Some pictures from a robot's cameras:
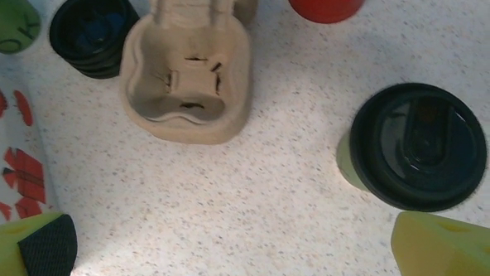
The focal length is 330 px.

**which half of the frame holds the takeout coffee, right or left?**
right

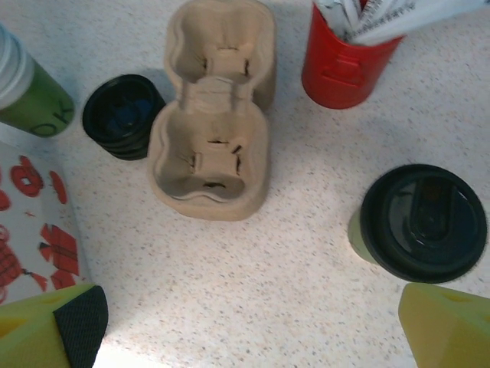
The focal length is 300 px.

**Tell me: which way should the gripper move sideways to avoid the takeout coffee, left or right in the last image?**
left

